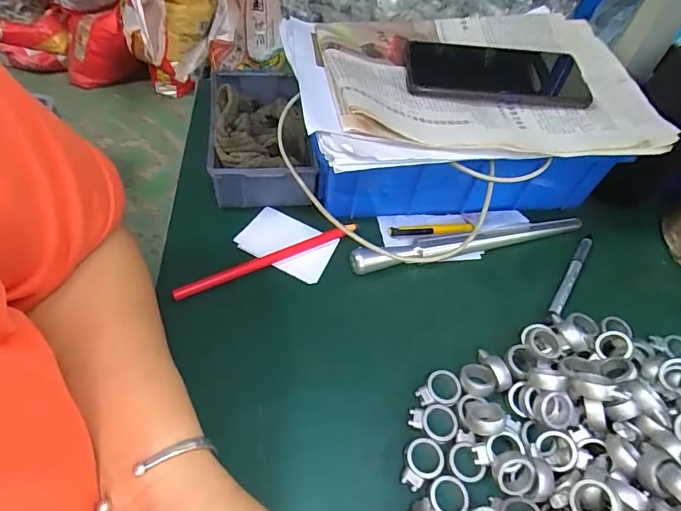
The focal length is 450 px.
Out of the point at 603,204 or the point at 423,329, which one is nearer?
the point at 423,329

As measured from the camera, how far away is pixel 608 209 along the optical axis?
47.0 centimetres

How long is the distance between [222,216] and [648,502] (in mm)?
380

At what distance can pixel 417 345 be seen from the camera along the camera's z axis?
0.362 meters

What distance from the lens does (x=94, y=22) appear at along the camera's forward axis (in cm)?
175.6

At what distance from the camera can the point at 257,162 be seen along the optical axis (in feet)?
1.260

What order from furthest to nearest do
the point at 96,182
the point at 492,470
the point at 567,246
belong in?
the point at 567,246
the point at 492,470
the point at 96,182

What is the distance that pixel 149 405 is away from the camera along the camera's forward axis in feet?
0.753

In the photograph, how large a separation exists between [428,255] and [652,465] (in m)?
0.213

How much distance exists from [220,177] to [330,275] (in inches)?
4.98

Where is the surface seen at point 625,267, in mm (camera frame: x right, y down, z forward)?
(278, 12, 439)

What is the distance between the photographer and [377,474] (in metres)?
0.304

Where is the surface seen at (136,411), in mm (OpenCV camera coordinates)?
(-103, 78, 226)

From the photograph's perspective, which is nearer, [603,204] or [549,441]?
[549,441]

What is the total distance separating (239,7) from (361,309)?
1.687m

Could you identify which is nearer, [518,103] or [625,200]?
[518,103]

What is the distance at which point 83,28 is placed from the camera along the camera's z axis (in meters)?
1.807

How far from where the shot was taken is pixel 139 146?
1630mm

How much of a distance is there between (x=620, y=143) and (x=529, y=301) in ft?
0.486

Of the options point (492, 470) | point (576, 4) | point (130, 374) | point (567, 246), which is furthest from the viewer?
point (576, 4)

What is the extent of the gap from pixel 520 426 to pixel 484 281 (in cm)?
12.9

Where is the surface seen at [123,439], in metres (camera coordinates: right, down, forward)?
(-0.105, 0.089, 0.217)

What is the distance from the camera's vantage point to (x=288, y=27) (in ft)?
1.445
